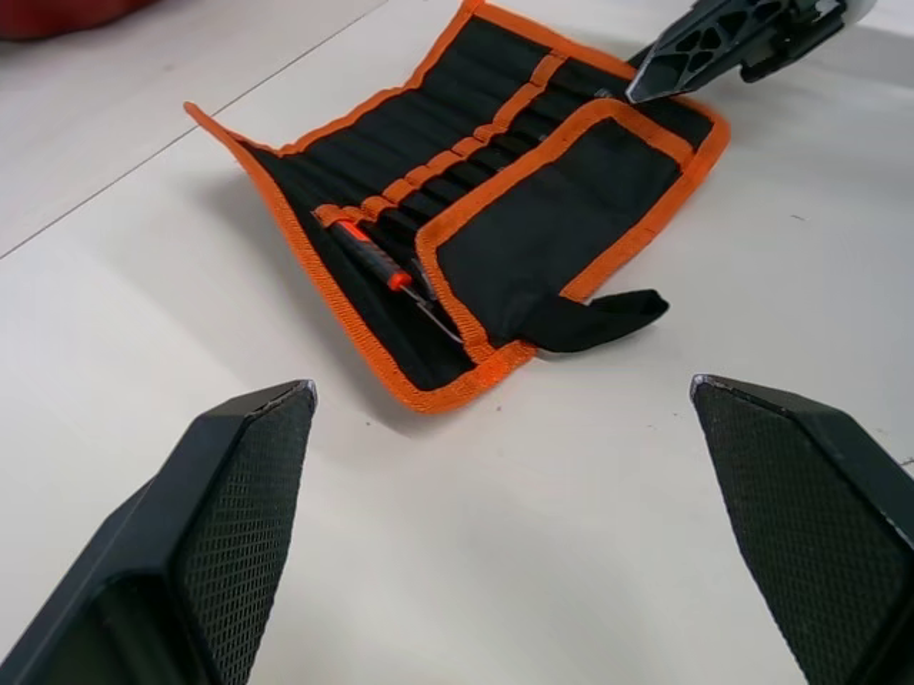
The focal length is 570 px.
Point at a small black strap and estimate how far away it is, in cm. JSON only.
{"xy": [563, 324], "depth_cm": 21.4}
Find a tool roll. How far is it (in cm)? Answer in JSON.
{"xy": [454, 214], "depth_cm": 24.6}
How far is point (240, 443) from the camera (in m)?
0.070
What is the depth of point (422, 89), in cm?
31.3
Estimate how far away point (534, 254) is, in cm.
23.6
